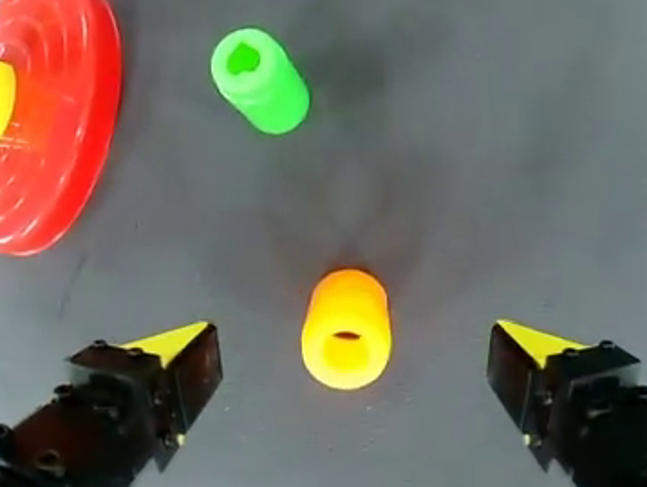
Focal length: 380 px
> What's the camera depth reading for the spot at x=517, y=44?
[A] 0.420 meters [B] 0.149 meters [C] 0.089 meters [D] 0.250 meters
[B]
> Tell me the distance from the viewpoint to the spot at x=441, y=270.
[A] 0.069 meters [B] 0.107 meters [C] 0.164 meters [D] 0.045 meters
[C]
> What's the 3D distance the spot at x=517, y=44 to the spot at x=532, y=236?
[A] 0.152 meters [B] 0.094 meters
[B]
